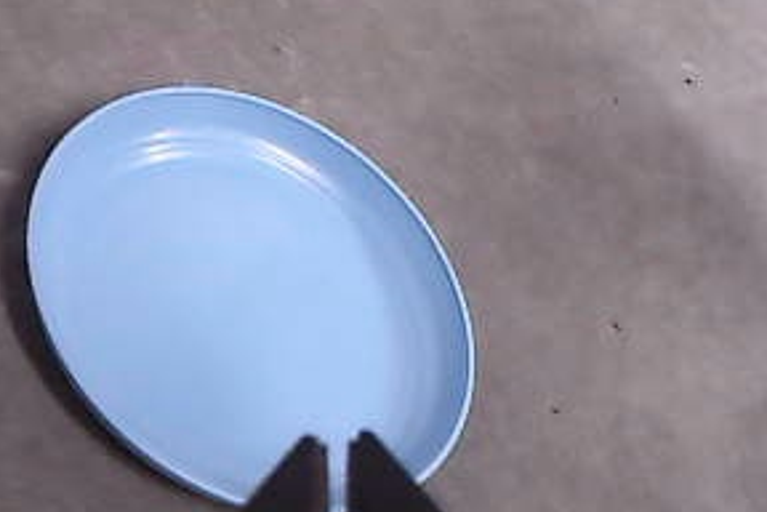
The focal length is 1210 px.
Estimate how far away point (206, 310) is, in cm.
48.8
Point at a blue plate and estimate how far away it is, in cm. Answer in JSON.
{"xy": [246, 292], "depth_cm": 50.5}
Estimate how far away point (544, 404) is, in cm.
56.8
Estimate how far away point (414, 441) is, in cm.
48.9
